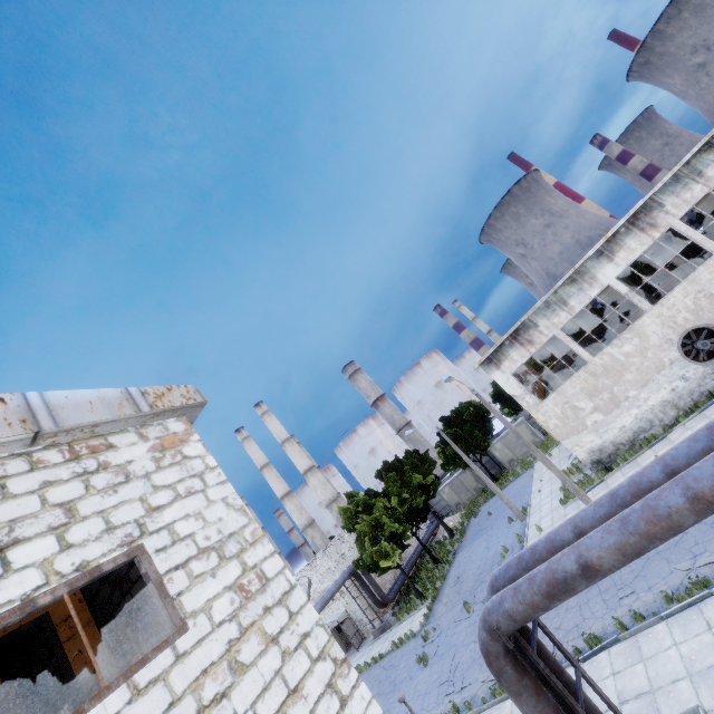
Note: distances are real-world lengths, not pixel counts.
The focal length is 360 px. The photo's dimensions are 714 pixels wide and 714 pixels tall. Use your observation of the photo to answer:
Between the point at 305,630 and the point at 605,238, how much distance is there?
2473 centimetres

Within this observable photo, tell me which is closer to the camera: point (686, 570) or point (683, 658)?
point (683, 658)

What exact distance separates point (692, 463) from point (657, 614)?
8.78 metres

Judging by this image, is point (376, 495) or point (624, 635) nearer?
point (624, 635)

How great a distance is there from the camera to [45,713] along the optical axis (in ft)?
26.0

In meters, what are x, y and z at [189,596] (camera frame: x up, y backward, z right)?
(-2.61, -3.90, -1.83)

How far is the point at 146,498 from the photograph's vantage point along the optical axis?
14.4 ft

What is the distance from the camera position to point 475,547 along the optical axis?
29.2 meters

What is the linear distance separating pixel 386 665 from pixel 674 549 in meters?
19.7

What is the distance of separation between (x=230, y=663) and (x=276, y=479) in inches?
2421

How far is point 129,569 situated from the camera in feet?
20.0

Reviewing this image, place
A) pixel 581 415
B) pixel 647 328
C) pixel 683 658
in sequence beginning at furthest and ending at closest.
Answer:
pixel 581 415 → pixel 647 328 → pixel 683 658

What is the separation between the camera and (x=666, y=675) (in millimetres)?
9281

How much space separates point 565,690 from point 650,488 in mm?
3818

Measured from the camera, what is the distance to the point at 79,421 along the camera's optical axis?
4.27 metres

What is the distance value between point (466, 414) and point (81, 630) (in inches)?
1831

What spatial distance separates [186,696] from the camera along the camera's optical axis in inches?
130

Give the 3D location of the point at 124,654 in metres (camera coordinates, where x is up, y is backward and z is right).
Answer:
(-5.25, -6.30, -4.11)

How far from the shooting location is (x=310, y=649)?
4.27m

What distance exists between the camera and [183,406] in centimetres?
550

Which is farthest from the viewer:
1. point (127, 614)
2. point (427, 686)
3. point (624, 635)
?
point (427, 686)

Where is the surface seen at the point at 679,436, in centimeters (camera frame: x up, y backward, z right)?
(-419, -1873, 1695)

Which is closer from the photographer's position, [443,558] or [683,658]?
[683,658]
